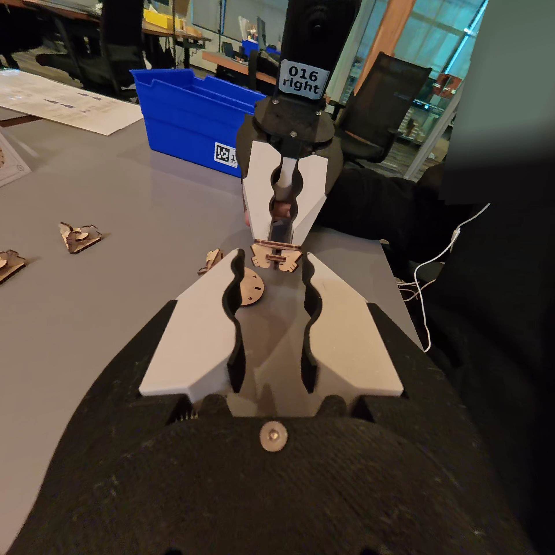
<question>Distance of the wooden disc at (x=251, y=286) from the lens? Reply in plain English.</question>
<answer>In camera coordinates, the wooden disc at (x=251, y=286) has a depth of 23.1 centimeters.</answer>
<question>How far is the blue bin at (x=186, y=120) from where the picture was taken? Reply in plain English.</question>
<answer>The blue bin at (x=186, y=120) lies at roughly 35.4 centimeters from the camera.</answer>
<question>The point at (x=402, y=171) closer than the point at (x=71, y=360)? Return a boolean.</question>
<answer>false</answer>
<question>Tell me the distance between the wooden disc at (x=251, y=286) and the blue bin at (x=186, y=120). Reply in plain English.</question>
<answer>Measured point to point, the wooden disc at (x=251, y=286) and the blue bin at (x=186, y=120) are 29.8 centimeters apart.</answer>
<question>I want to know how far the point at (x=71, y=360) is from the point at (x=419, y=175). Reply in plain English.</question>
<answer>Taking depth into account, the point at (x=71, y=360) and the point at (x=419, y=175) are 452.1 centimeters apart.</answer>
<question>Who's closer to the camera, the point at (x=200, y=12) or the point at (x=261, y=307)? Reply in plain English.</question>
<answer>Between the point at (x=200, y=12) and the point at (x=261, y=307), the one more in the foreground is the point at (x=261, y=307).</answer>
